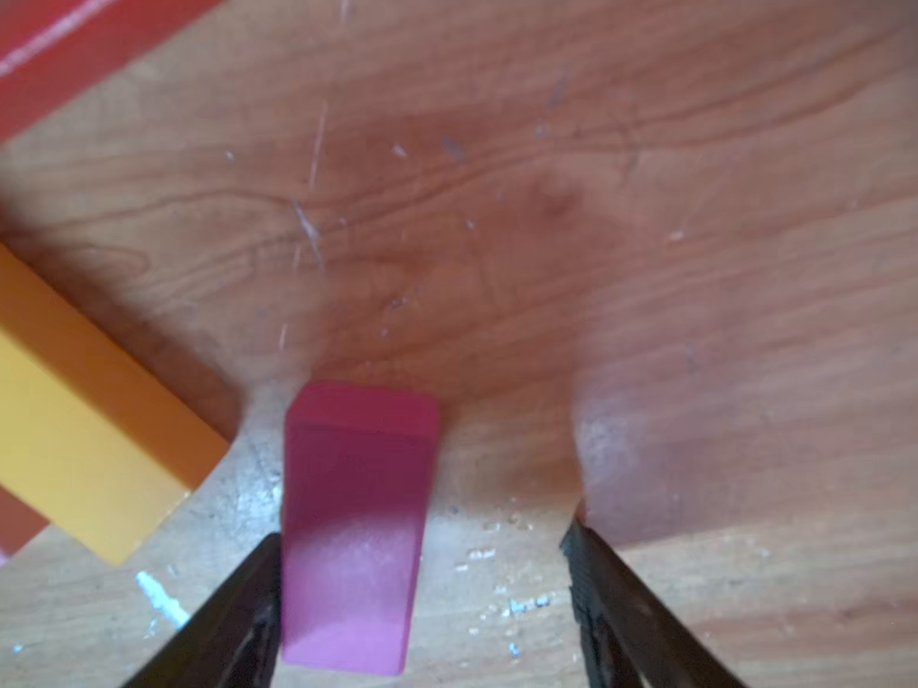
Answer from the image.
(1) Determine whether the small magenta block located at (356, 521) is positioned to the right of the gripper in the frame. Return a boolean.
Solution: false
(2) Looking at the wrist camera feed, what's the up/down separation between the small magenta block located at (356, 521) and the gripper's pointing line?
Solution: up: 2.0 cm
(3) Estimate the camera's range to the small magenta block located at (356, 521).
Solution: 8.0 cm
